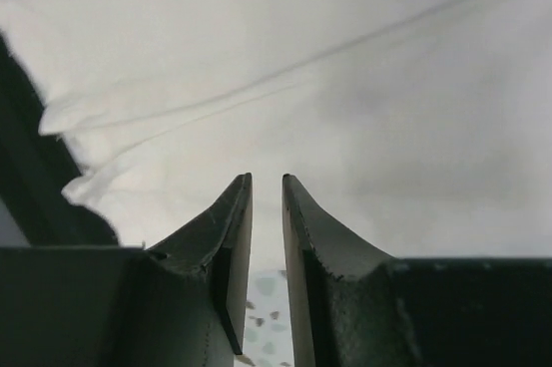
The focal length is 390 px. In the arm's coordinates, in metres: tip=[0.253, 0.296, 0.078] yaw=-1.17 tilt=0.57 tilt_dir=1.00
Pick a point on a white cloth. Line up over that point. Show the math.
White cloth: at (203, 38)
Going straight down, the gripper lands at: (311, 121)
Error right in the picture ≈ -0.061 m
Error up in the picture ≈ 0.040 m
Picture right, in the arm's axes = (cos(yaw), sin(yaw)) = (cos(-1.17), sin(-1.17)) = (0.390, -0.921)
Picture up, in the arm's axes = (-sin(yaw), cos(yaw)) = (0.921, 0.390)
Move = error right · picture right + error up · picture up = -0.061 · (0.390, -0.921) + 0.040 · (0.921, 0.390) = (0.013, 0.072) m
Goal = tip + move = (0.253, 0.296) + (0.013, 0.072) = (0.266, 0.368) m
Distance to move = √(0.013² + 0.072²) = 0.073 m
Lined up before the move (within 0.02 m)? 0.073 ≥ 0.02, so no
